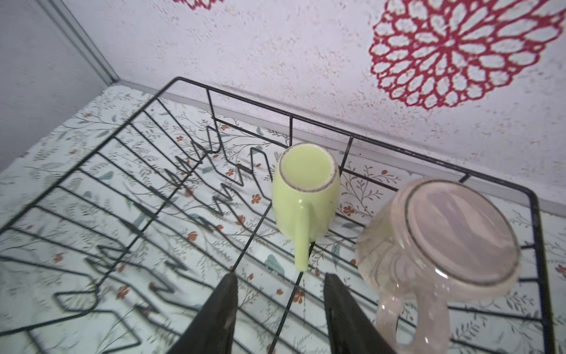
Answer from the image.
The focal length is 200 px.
Q: In the camera image, does the cup fail to be on the gripper's left?
A: yes
Q: Would pushing the cup away from the pale yellow-green handled mug send it rightward in this image?
A: yes
